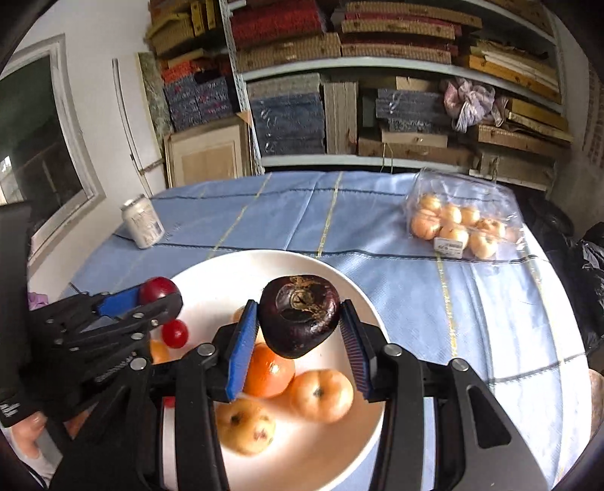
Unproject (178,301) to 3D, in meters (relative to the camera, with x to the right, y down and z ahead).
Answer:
(-0.094, 0.041, 0.163)

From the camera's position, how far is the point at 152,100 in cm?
107.2

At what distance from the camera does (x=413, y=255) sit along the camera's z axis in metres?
0.268

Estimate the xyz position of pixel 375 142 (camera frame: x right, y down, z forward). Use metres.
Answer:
(0.385, -0.532, 1.035)

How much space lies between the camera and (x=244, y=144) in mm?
1129

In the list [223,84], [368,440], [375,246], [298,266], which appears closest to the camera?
[368,440]

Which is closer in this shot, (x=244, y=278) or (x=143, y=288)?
(x=143, y=288)

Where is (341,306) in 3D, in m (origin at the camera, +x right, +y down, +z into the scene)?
(0.022, 0.030, 0.117)

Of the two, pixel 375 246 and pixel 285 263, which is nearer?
pixel 285 263

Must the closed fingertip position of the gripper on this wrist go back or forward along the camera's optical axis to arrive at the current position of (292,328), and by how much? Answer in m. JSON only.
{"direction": "back", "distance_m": 0.025}

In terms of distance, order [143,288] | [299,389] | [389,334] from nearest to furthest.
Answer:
[299,389], [143,288], [389,334]

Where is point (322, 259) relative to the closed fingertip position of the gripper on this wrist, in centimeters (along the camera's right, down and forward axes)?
(2.9, -2.3, 15.7)

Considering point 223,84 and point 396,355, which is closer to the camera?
point 396,355

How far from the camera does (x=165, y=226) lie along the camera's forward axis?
1.380 feet

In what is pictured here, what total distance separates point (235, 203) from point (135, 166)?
1.210 m

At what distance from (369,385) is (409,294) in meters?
0.188

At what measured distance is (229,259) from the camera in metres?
0.258

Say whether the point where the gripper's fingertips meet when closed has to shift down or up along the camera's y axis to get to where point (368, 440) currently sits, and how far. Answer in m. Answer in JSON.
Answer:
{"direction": "down", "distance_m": 0.083}

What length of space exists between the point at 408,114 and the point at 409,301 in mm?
1049

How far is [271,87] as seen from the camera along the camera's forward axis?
3.278ft

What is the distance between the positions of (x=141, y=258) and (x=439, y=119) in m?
1.263

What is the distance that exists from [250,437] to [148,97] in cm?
172.3

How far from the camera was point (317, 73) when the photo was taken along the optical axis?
90.8 cm

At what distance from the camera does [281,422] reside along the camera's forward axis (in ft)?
0.470

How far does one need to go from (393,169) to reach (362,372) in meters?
1.189

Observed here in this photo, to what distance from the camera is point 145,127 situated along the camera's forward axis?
1.103m

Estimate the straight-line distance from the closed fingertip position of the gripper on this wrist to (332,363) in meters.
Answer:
0.084
